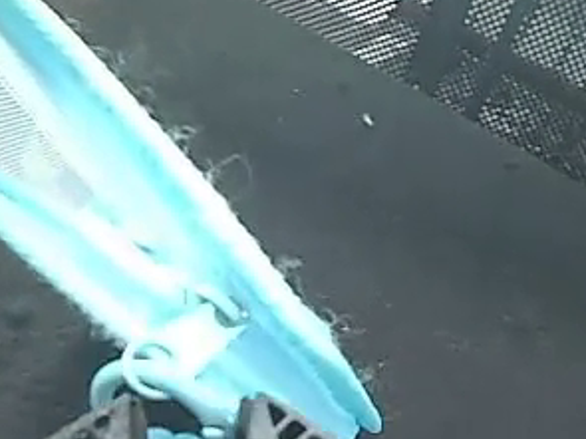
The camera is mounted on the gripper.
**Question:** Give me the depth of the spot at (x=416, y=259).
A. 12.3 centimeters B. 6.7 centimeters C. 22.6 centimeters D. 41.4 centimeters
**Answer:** D.

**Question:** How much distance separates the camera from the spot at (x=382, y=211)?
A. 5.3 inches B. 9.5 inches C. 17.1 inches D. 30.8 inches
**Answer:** C.

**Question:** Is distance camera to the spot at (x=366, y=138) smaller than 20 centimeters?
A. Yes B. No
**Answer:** B.

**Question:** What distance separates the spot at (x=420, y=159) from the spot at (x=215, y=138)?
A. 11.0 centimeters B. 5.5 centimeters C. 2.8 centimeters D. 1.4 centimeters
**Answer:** A.

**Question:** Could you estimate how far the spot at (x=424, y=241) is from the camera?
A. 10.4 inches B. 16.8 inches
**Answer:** B.

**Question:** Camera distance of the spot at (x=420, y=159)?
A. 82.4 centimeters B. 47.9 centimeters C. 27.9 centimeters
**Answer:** B.

